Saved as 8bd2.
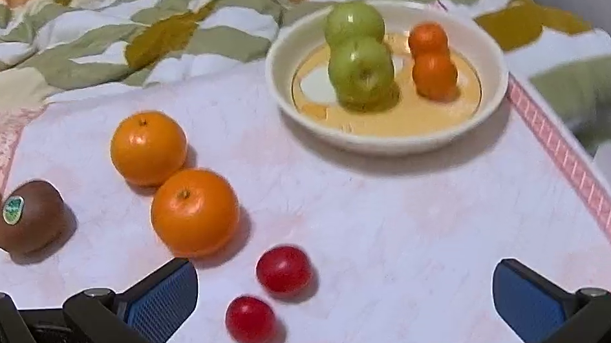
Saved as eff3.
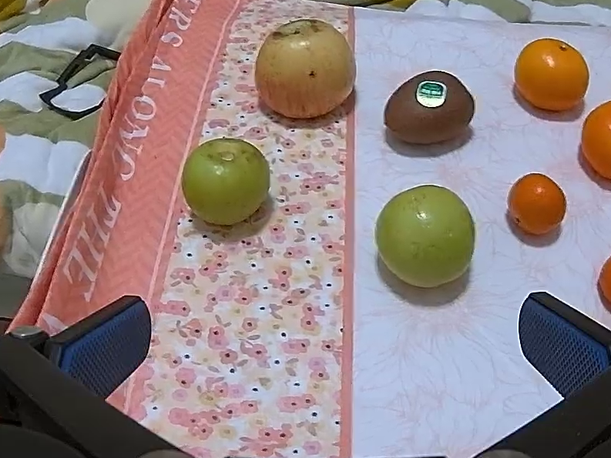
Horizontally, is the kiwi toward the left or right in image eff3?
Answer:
Right
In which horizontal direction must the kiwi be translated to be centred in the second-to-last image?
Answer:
Right
